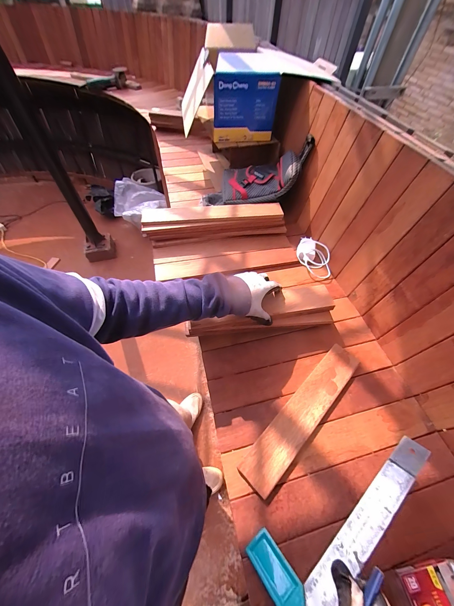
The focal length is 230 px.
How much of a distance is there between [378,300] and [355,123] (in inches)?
16.62

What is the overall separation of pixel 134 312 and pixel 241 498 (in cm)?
35.4

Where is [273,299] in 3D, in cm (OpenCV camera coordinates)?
(10.8, -0.9, 53.8)

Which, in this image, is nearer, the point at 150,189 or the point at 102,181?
the point at 150,189

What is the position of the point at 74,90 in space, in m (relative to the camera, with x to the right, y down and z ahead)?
(-1.176, -1.641, 1.799)

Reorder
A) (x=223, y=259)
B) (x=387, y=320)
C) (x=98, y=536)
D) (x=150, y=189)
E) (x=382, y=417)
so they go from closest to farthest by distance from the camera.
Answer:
(x=98, y=536) → (x=382, y=417) → (x=387, y=320) → (x=223, y=259) → (x=150, y=189)

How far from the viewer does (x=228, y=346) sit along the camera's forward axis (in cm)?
54.5

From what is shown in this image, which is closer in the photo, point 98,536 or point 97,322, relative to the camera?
point 98,536

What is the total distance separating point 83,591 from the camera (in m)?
0.147

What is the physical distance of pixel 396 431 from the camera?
0.453m

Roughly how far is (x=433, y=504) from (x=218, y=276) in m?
0.531

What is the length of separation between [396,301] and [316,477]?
389 millimetres

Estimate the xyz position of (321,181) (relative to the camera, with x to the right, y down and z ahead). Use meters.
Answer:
(0.277, -0.356, 0.685)

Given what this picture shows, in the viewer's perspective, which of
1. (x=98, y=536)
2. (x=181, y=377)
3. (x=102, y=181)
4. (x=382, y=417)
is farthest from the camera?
(x=102, y=181)

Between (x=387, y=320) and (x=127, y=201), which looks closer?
(x=387, y=320)

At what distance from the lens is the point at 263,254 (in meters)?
0.700

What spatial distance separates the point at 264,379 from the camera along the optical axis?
0.505 metres

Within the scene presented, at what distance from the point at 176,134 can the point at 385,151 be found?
3.499 ft

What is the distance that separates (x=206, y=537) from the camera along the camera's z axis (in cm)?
95.4

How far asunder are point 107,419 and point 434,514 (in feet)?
1.767

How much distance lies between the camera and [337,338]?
567 mm

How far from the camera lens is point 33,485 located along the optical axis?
0.147 m

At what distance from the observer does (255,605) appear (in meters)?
0.323
